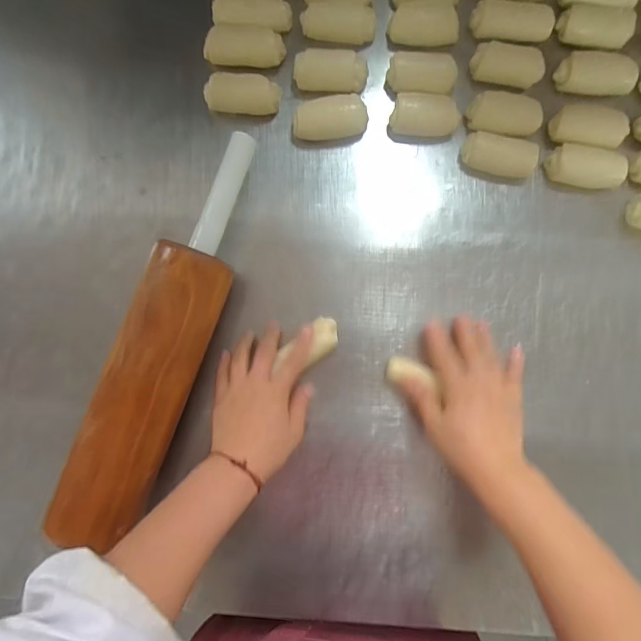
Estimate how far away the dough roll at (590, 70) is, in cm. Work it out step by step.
Endpoints: (553, 72), (638, 77)
True span ≈ 8.7 cm
Apparent span = √((638 - 553)² + (77 - 72)²) = 85 px
Focal length ≈ 430 px
Distance = focal length × true span / apparent span = 430 × 8.7 / 85 = 44.0 cm
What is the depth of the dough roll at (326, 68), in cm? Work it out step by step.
Endpoints: (293, 70), (368, 72)
True span ≈ 7.9 cm
Apparent span = √((368 - 293)² + (72 - 70)²) = 75 px
Distance = focal length × true span / apparent span = 430 × 7.9 / 75 = 45.3 cm
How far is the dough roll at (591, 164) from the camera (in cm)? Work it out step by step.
Endpoints: (543, 160), (627, 175)
True span ≈ 8.7 cm
Apparent span = √((627 - 543)² + (175 - 160)²) = 85 px
Distance = focal length × true span / apparent span = 430 × 8.7 / 85 = 44.0 cm
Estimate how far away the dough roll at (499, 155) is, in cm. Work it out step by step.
Endpoints: (460, 149), (537, 164)
True span ≈ 8.0 cm
Apparent span = √((537 - 460)² + (164 - 149)²) = 78 px
Distance = focal length × true span / apparent span = 430 × 8.0 / 78 = 44.1 cm
